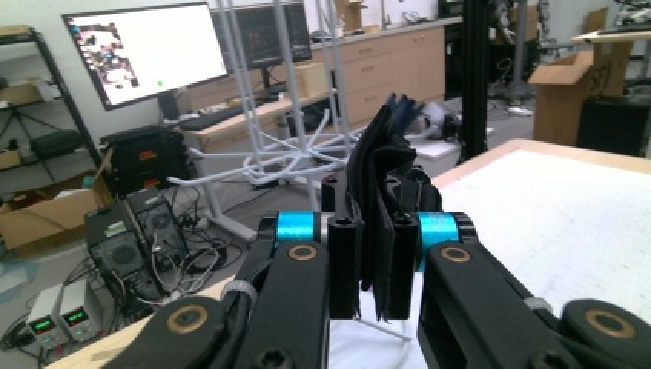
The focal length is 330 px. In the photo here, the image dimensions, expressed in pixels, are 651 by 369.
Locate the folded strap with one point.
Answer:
[384, 154]

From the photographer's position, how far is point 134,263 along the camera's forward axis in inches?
52.66

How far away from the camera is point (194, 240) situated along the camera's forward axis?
180.7 cm

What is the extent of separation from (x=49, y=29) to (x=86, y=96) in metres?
0.456

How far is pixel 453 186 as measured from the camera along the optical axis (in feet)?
1.984

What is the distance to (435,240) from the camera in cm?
8.2

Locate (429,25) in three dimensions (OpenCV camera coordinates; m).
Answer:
(1.022, -1.535, 3.233)

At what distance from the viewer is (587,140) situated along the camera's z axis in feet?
6.411

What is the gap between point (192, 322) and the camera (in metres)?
0.055

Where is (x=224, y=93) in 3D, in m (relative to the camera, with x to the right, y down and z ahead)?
(-0.718, -0.646, 2.395)

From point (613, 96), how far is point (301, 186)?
6.270ft

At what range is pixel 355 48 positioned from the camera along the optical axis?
9.456ft

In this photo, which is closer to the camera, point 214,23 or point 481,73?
point 481,73

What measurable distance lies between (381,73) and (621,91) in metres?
1.737

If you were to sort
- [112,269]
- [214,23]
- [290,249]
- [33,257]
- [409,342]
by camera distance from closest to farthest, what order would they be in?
[290,249]
[409,342]
[112,269]
[214,23]
[33,257]

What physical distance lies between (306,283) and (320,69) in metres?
1.720

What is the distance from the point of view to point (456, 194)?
57.7 cm

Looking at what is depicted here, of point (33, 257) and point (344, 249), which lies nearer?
point (344, 249)
